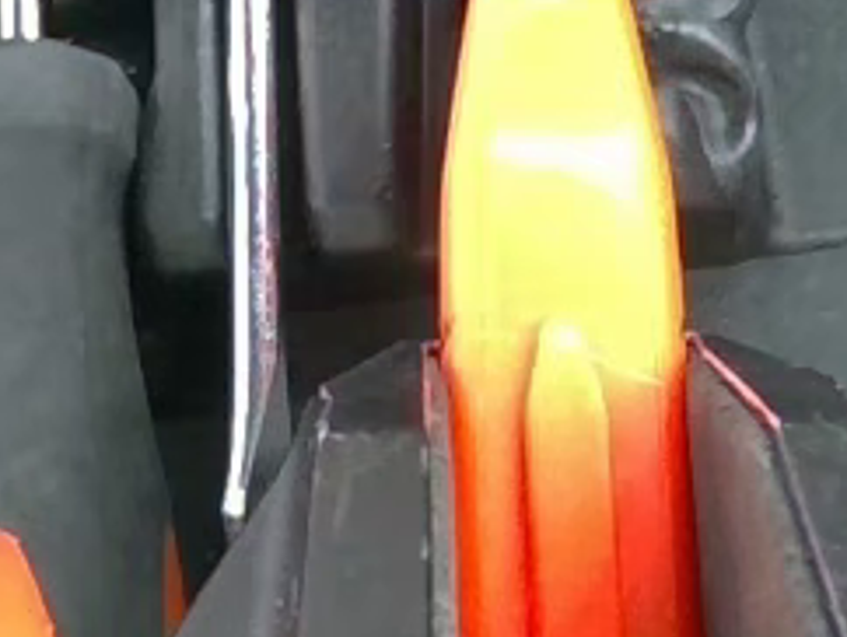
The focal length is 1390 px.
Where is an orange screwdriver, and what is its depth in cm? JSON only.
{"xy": [565, 173], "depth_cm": 9.4}
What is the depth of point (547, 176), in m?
0.094
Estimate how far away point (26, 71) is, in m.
0.121
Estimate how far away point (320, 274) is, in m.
0.125
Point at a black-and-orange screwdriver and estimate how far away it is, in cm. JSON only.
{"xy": [12, 628], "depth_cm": 10.6}
